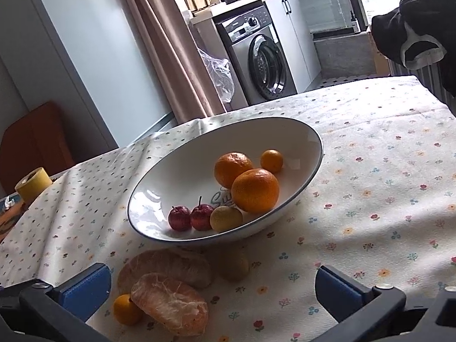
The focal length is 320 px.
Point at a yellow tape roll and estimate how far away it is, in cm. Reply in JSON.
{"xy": [37, 180], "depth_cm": 59.6}
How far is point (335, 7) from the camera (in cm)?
226.8
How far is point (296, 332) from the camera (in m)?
0.181
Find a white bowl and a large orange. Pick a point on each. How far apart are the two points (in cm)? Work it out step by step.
White bowl: pixel (184, 176), depth ≈ 38.0 cm
Large orange: pixel (256, 188), depth ≈ 26.5 cm
Difference across the image ≈ 7.1 cm
Depth difference = 38.0 - 26.5 = 11.5 cm
Total distance = √(difference across the image² + depth difference²) = √(7.1² + 11.5²) = 13.5 cm
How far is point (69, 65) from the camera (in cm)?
96.3
